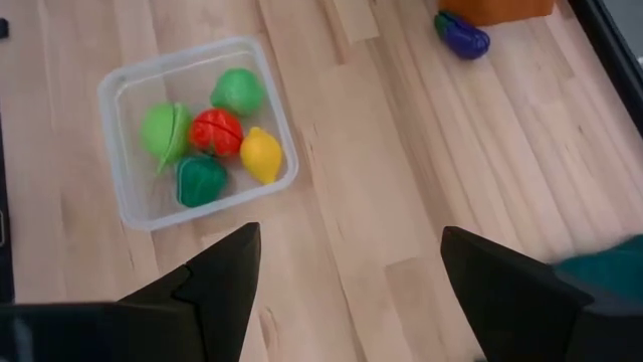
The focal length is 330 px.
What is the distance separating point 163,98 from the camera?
0.388 m

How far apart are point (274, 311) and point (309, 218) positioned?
0.338 feet

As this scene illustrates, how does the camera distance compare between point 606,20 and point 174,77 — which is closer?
point 174,77

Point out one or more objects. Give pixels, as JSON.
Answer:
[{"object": "orange cloth", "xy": [498, 8]}]

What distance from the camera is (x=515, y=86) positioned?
15.71 inches

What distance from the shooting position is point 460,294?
99 mm

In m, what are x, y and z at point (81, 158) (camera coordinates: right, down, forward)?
(-0.276, -0.030, 0.377)

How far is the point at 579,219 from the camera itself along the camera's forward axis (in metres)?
0.365

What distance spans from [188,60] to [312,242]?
231mm

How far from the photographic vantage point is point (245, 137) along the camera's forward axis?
343 mm

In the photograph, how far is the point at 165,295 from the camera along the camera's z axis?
6.1 centimetres

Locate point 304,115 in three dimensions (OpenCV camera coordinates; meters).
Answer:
(-0.017, -0.082, 0.390)

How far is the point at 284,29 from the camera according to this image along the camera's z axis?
416 millimetres

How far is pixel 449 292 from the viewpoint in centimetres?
34.5

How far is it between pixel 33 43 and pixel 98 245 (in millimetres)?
279

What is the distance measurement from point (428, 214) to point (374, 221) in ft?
0.202

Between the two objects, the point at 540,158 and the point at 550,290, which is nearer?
the point at 550,290

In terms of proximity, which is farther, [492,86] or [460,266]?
[492,86]
